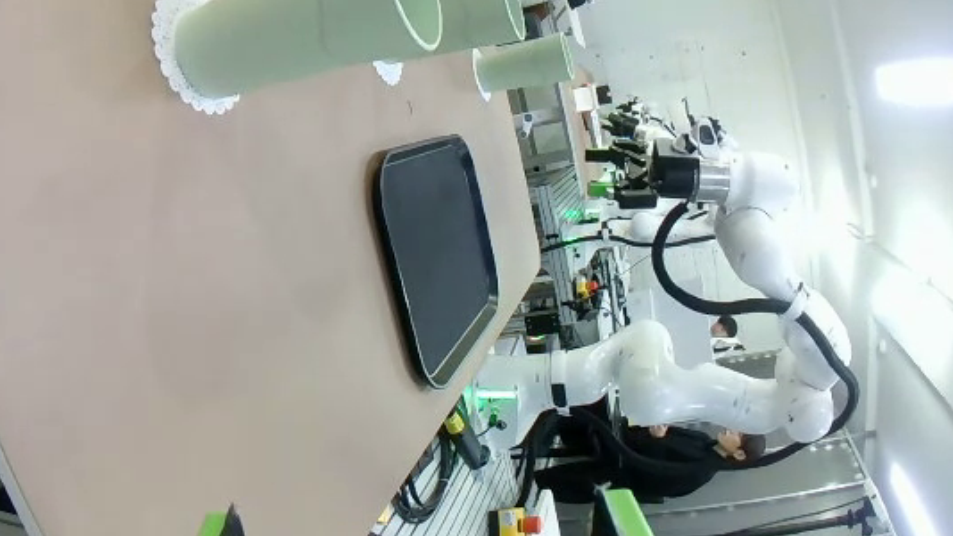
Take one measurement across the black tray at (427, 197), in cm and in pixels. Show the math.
Real size ≈ 26.2 cm
Opposite edges: (415, 145), (462, 360)
Size in pixels = √((462 − 415)² + (360 − 145)²) = 220 px
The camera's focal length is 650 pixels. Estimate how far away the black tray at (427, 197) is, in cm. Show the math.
Depth = focal length × real size / size in pixels = 650 × 26.2 / 220 = 77.4 cm
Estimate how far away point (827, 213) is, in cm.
454.6
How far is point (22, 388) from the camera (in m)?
0.256
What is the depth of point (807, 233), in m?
4.977
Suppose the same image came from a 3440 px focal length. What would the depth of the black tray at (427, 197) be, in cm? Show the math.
Depth = focal length × real size / size in pixels = 3440 × 26.2 / 220 = 409.7 cm
